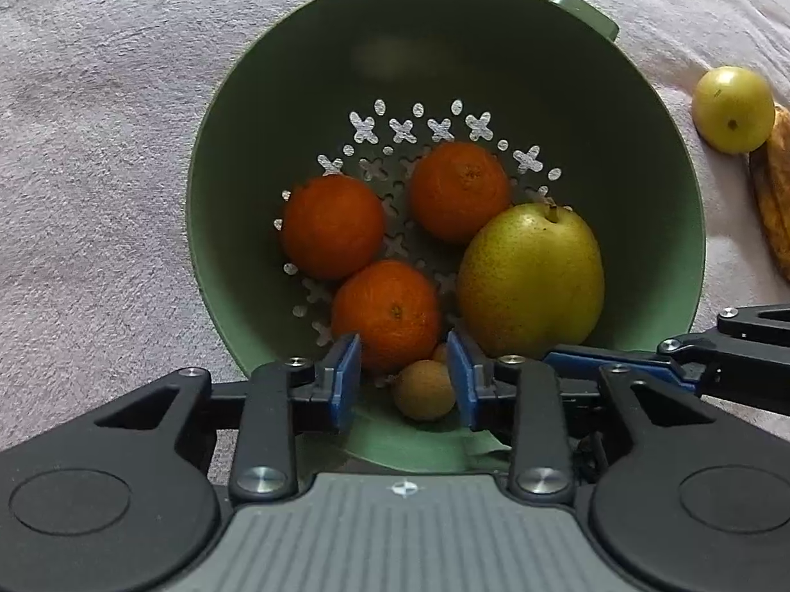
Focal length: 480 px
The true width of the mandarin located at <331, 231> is 0.04 m.
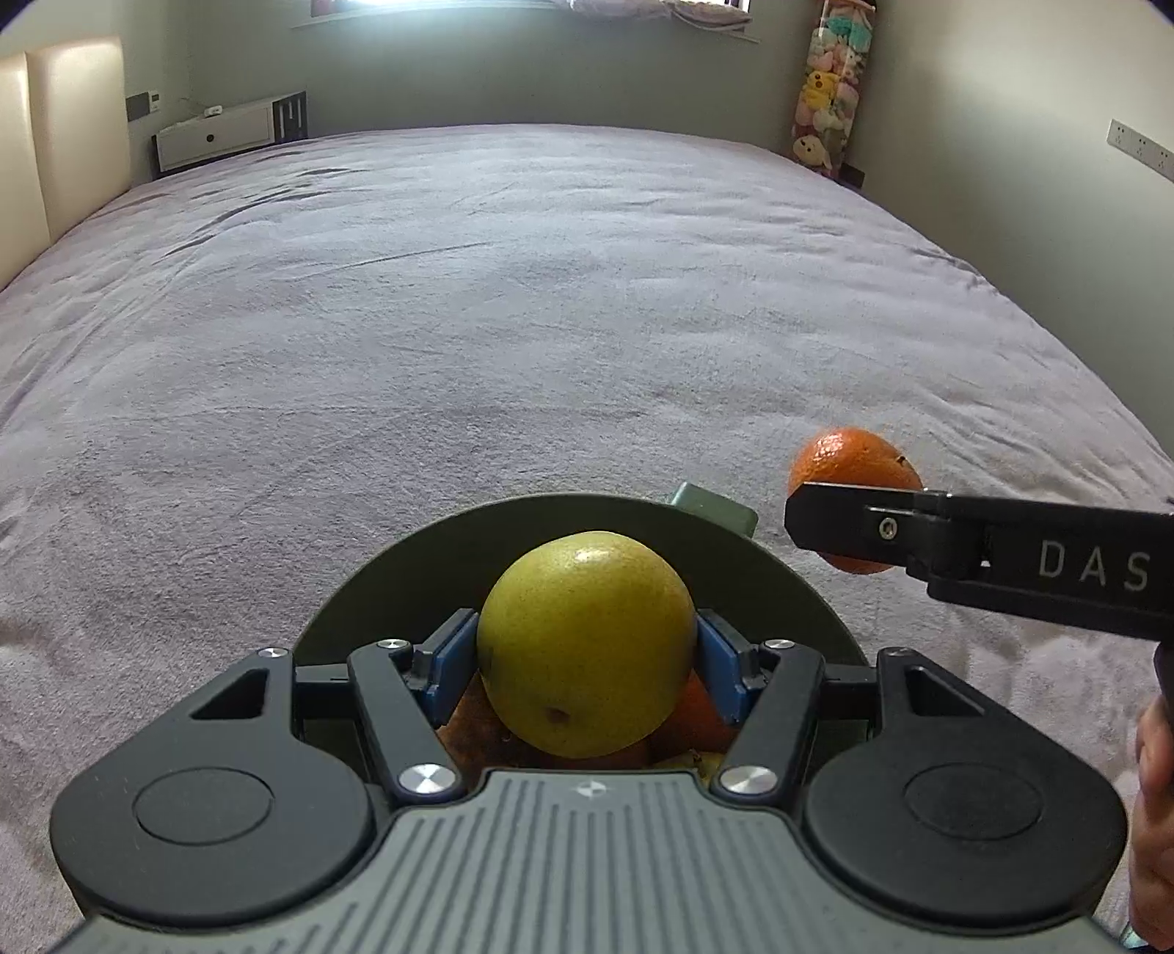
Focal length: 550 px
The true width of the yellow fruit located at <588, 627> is 0.05 m.
